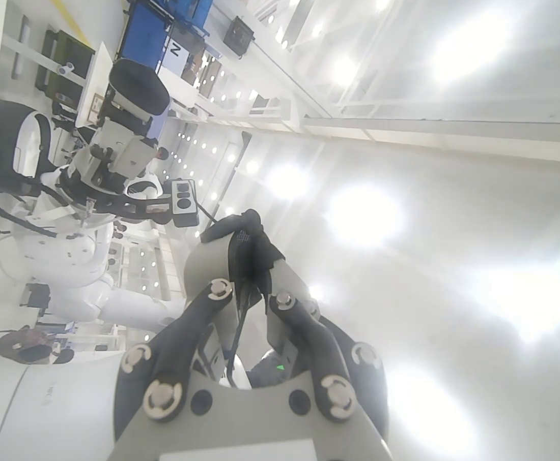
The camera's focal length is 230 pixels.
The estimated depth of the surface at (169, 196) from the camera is 31.1 centimetres.
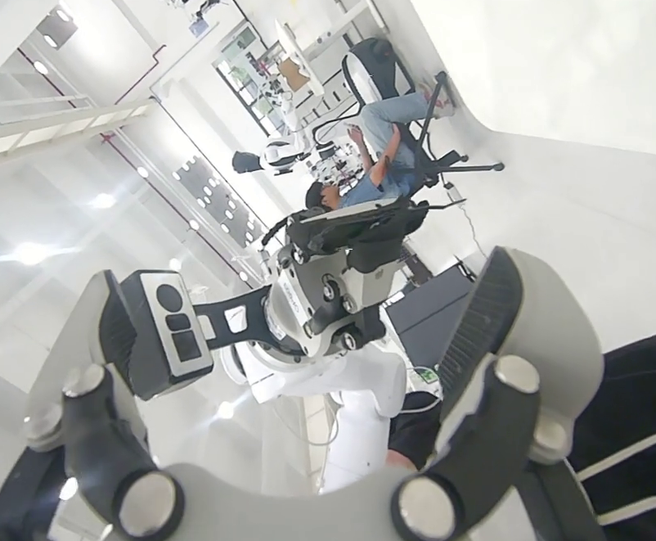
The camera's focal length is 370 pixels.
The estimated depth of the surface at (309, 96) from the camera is 285.3 centimetres.
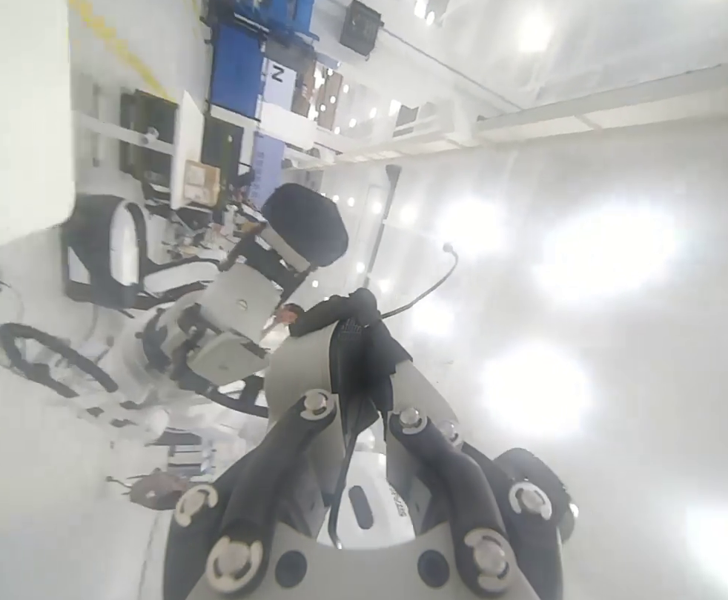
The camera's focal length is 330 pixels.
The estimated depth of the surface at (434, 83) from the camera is 556.5 centimetres.
